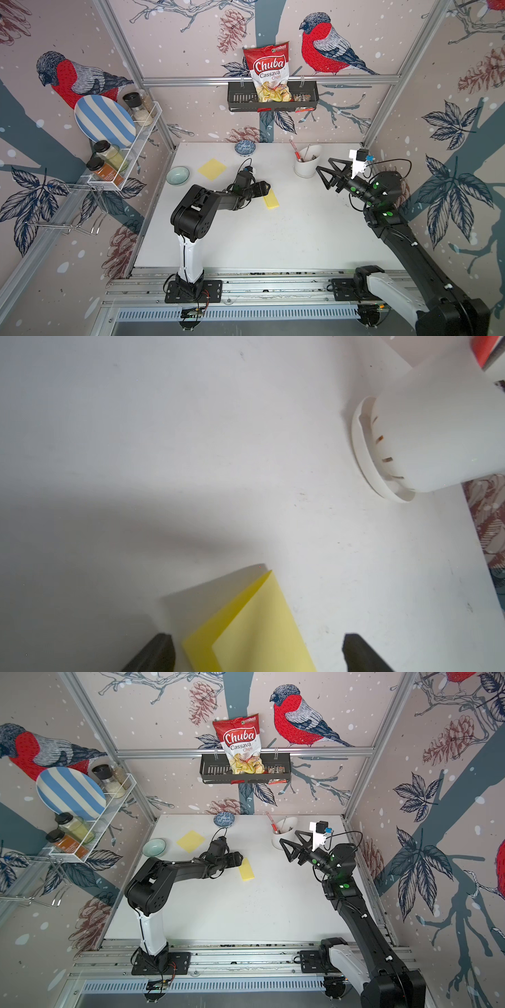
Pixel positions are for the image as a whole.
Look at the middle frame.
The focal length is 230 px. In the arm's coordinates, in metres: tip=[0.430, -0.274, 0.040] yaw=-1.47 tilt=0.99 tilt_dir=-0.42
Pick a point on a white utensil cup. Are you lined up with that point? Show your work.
White utensil cup: at (452, 436)
Going straight down, the gripper lands at: (250, 641)
Offset right in the image ~ 0.145 m
Offset up in the image ~ 0.126 m
Image right, in the arm's axes = (cos(yaw), sin(yaw)) = (cos(-1.47), sin(-1.47)) = (0.101, -0.995)
Image up, in the arm's axes = (-sin(yaw), cos(yaw)) = (0.995, 0.101)
Move = offset right * image right + offset up * image up = 0.145 * (0.101, -0.995) + 0.126 * (0.995, 0.101) = (0.140, -0.132) m
Target = tip + move = (0.430, -0.274) + (0.140, -0.132) = (0.570, -0.406) m
Distance to move = sqrt(0.140**2 + (-0.132)**2) = 0.192 m
Lined up (within 0.02 m)? 0.192 >= 0.02, so no
